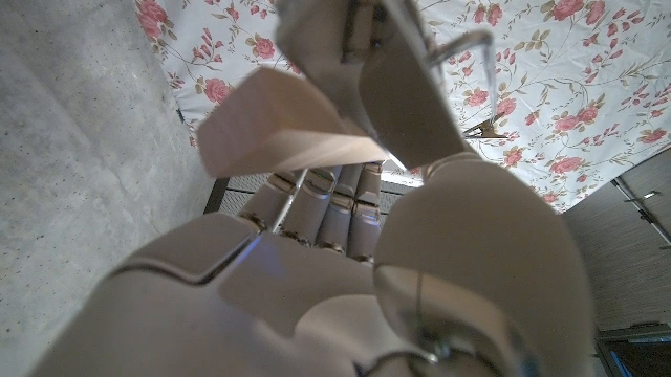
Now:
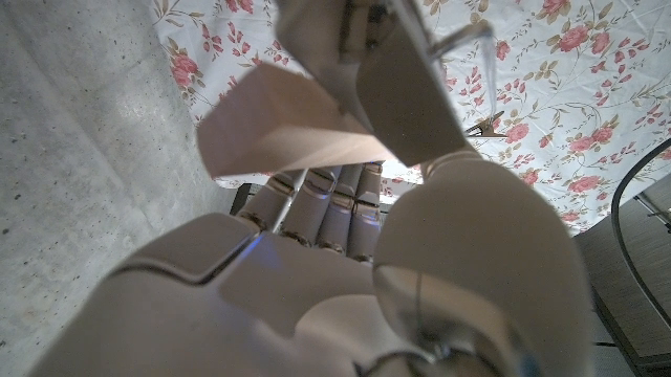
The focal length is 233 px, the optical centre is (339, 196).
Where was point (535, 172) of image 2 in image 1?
[519, 150]
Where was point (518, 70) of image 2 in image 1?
[509, 39]
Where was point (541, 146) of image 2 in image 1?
[527, 123]
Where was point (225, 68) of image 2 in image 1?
[198, 18]
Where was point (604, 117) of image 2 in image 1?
[591, 96]
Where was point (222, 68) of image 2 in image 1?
[195, 18]
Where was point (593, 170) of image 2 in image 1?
[576, 151]
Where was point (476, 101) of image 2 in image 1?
[465, 71]
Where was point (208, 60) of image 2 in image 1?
[178, 7]
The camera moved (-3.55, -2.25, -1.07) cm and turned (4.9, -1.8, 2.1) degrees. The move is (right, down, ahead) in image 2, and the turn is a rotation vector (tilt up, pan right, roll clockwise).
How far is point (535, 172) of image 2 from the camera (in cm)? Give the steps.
Match in image 1: (519, 150)
Lens distortion: small
Corrected for the turn = (519, 150) rotated by (-4.9, 1.8, -2.1) degrees = (527, 163)
Parallax in y = 163 − 172 = -9 px, too small to triangulate
Estimated depth ≈ 78.8 cm
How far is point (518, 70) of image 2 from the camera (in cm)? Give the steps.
Match in image 1: (509, 39)
Lens distortion: small, but non-square pixels can throw off triangulation
Estimated depth ≈ 57.1 cm
